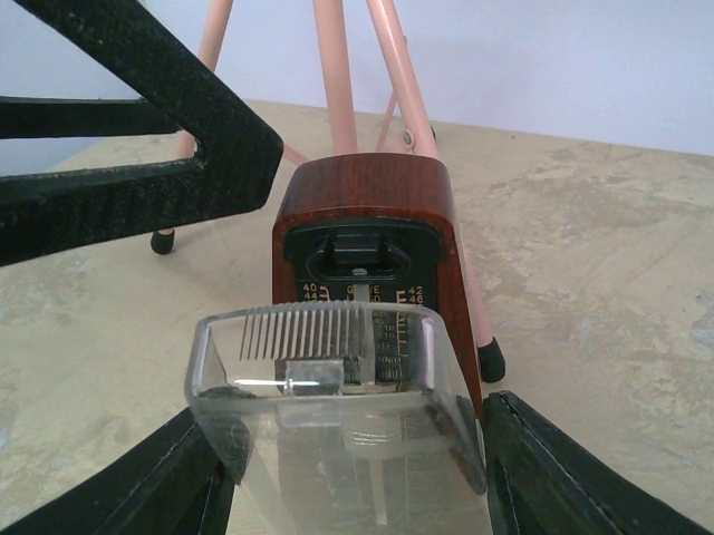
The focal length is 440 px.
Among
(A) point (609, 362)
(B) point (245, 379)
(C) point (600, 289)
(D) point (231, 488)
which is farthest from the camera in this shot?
(C) point (600, 289)

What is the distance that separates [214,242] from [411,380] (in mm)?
379

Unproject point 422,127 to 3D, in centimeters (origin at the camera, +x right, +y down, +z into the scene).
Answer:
(3.5, -7.5, 23.7)

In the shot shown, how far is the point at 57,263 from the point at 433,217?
443mm

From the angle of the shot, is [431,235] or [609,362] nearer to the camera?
[431,235]

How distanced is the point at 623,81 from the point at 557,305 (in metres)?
0.281

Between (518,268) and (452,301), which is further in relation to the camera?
(518,268)

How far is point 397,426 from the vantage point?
0.225ft

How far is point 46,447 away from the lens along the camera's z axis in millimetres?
272

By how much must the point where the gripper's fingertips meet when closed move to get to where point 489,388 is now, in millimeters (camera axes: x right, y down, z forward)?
(82, 44, 178)

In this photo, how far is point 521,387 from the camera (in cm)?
27.2

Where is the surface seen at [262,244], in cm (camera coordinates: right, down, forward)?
(-8.7, -1.9, 40.5)

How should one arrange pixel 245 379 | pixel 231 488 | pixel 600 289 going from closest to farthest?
pixel 245 379 < pixel 231 488 < pixel 600 289

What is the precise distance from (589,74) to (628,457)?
0.386 meters

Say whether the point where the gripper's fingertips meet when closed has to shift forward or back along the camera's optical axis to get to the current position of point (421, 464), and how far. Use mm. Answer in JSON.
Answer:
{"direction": "back", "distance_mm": 19}

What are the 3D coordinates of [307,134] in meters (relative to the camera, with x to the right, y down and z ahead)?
(-0.065, -0.171, 0.570)

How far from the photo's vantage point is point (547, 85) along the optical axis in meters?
0.477

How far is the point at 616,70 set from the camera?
1.440 feet

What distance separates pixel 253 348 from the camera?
0.220 ft

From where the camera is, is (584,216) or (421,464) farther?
(584,216)

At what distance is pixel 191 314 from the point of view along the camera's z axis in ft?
1.137

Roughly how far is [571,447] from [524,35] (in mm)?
496

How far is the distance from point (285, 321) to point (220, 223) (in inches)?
15.53

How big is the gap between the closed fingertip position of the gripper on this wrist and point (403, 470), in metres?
0.020

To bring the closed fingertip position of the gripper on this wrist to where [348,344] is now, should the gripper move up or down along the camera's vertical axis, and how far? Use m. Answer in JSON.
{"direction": "up", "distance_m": 0.021}

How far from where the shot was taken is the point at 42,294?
1.250 ft

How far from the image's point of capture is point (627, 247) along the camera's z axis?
356 mm
